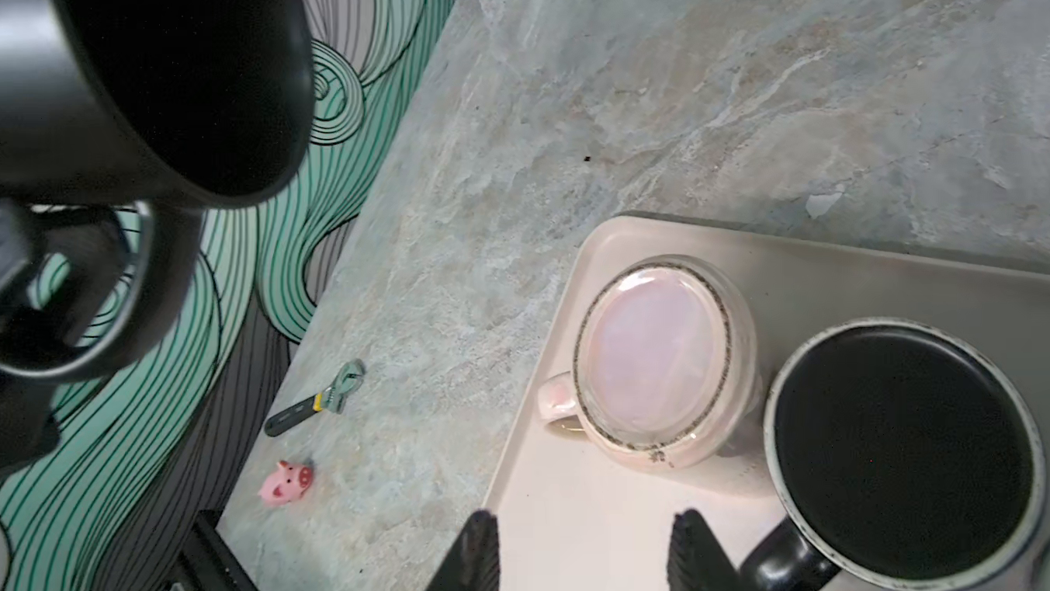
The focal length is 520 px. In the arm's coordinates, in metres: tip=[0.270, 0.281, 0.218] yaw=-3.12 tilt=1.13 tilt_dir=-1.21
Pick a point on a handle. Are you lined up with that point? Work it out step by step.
Handle: at (784, 571)
Spot straight below the gripper: (788, 569)
Offset right in the picture ≈ -0.002 m
Offset up in the picture ≈ -0.001 m
Picture right, in the arm's axes = (cos(yaw), sin(yaw)) = (cos(-3.12), sin(-3.12)) = (-1.000, -0.022)
Picture up, in the arm's axes = (-sin(yaw), cos(yaw)) = (0.022, -1.000)
Move = offset right × picture right + offset up × picture up = -0.002 × (-1.000, -0.022) + (-0.001) × (0.022, -1.000) = (0.002, 0.001) m
Target = tip + move = (0.270, 0.281) + (0.002, 0.001) = (0.272, 0.282) m
Distance to move = √(0.002² + 0.001²) = 0.002 m
Lined up (within 0.02 m)? 0.002 < 0.02, so yes
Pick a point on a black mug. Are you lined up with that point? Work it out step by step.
Black mug: at (903, 442)
Spot straight below the gripper: (788, 569)
Offset right in the picture ≈ 0.048 m
Offset up in the picture ≈ 0.033 m
Picture right, in the arm's axes = (cos(yaw), sin(yaw)) = (cos(-3.12), sin(-3.12)) = (-1.000, -0.022)
Picture up, in the arm's axes = (-sin(yaw), cos(yaw)) = (0.022, -1.000)
Move = offset right × picture right + offset up × picture up = 0.048 × (-1.000, -0.022) + 0.033 × (0.022, -1.000) = (-0.047, -0.034) m
Target = tip + move = (0.270, 0.281) + (-0.047, -0.034) = (0.223, 0.247) m
Distance to move = √((-0.047)² + (-0.034)²) = 0.058 m
Lined up (within 0.02 m)? 0.058 ≥ 0.02, so no
